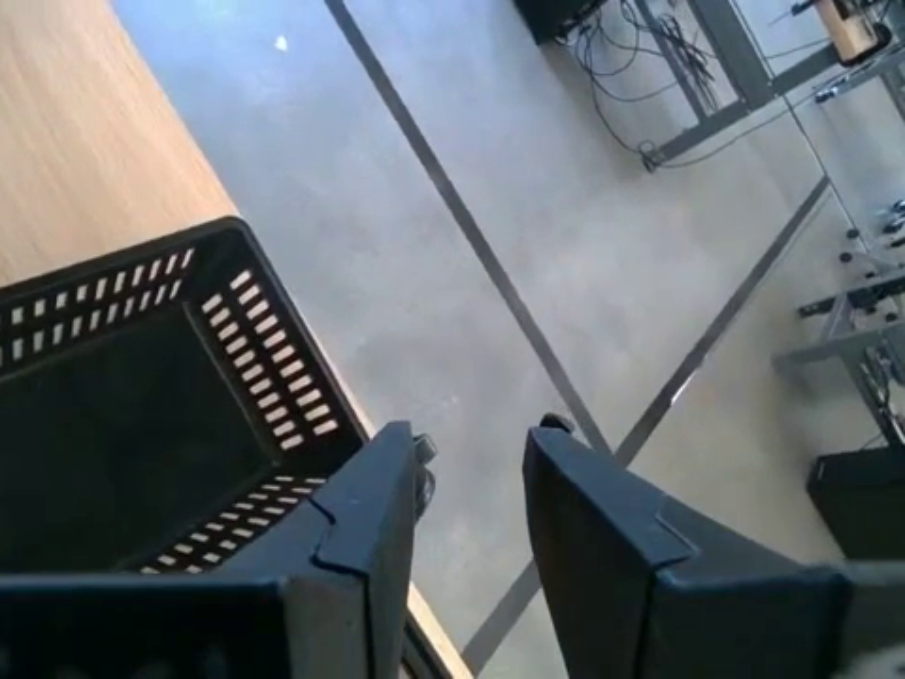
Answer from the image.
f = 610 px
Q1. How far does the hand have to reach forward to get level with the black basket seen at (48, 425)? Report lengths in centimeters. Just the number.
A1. 10.4

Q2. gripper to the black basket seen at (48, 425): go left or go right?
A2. left

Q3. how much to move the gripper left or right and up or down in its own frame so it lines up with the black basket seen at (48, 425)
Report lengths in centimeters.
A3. left: 14.7, then down: 5.2

